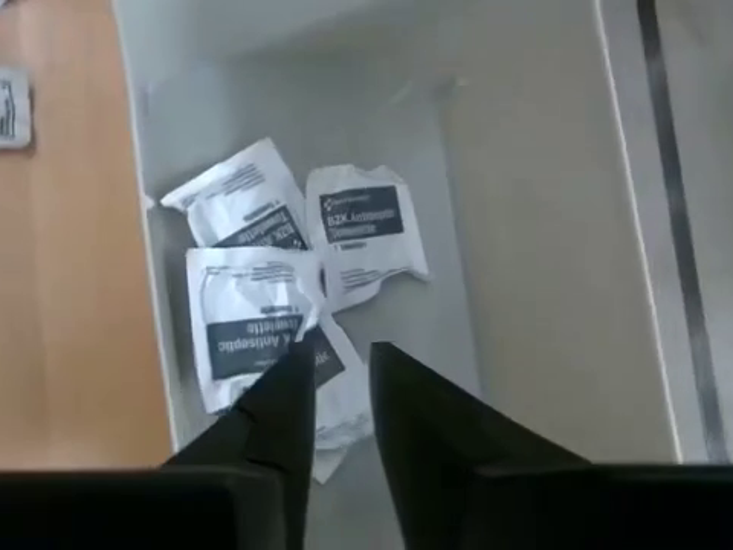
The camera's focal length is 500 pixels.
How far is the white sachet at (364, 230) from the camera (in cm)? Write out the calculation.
True span: about 5.2 cm
Edges: (346, 165), (380, 288)
Span in the image = sqrt((380 - 346)^2 + (288 - 165)^2) = 128 px
Depth = focal length * true span / span in the image = 500 * 5.2 / 128 = 20.3 cm
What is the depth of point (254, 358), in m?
0.176
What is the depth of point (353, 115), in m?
0.204
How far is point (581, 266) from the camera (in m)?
0.161
